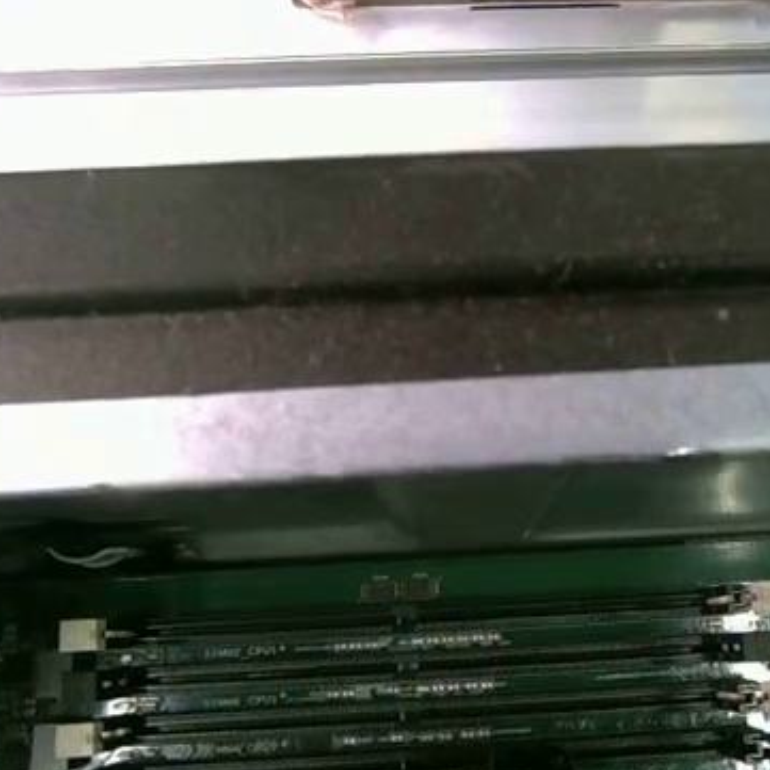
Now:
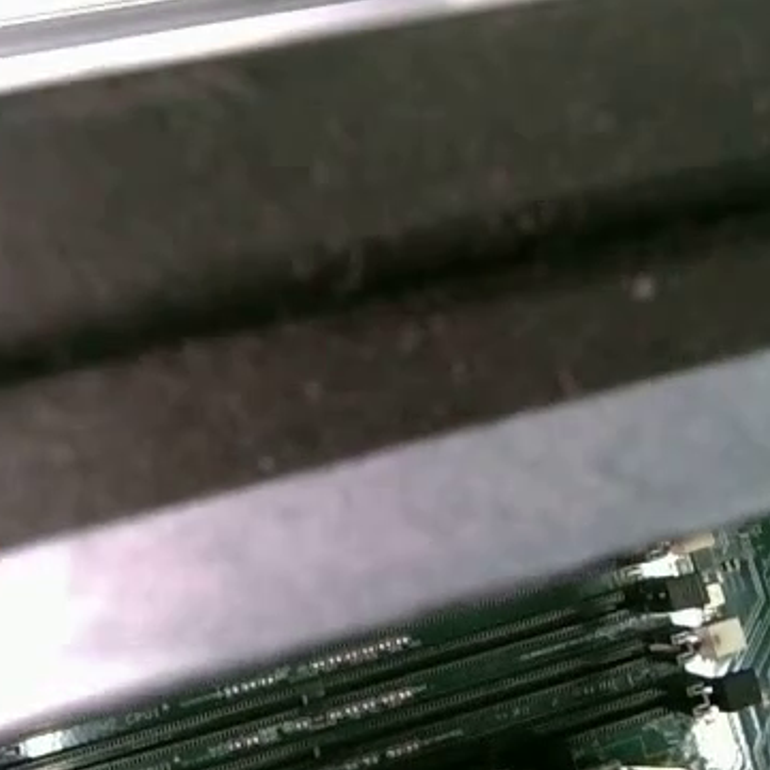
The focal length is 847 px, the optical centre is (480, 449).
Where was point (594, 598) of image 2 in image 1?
[673, 637]
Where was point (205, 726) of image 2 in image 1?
[312, 671]
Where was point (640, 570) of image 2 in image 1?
[721, 622]
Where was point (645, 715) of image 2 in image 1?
[700, 755]
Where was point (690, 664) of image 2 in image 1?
[751, 716]
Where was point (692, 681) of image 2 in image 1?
[750, 732]
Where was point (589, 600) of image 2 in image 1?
[668, 638]
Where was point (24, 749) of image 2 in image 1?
[164, 655]
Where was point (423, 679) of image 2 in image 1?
[505, 675]
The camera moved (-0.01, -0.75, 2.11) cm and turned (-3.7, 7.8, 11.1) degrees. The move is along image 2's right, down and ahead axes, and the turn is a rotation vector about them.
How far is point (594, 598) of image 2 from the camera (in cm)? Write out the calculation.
Match in image 1: (673, 637)
Lens distortion: small
Without the rotation = (673, 637) rotated by (3.7, -7.8, -11.1) degrees = (580, 549)
Parallax in y = 549 − 598 = -49 px
Pixels from centre = 549 − 449 = 100 px
Depth = (focal length × move down − pixels from centre × move ahead) / parallax = (847 × (-0.75) − 100 × 2.11) / (-49) = (-635.25 − 211) / (-49) = -846.25 / (-49) = 17.3 cm
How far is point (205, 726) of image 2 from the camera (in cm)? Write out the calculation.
Match in image 1: (312, 671)
Lens distortion: small
Without the rotation = (312, 671) rotated by (3.7, -7.8, -11.1) degrees = (235, 660)
Parallax in y = 660 − 726 = -66 px
Pixels from centre = 660 − 449 = 211 px
Depth = (focal length × move down − pixels from centre × move ahead) / parallax = (847 × (-0.75) − 211 × 2.11) / (-66) = (-635.25 − 445.21) / (-66) = -1080.46 / (-66) = 16.4 cm
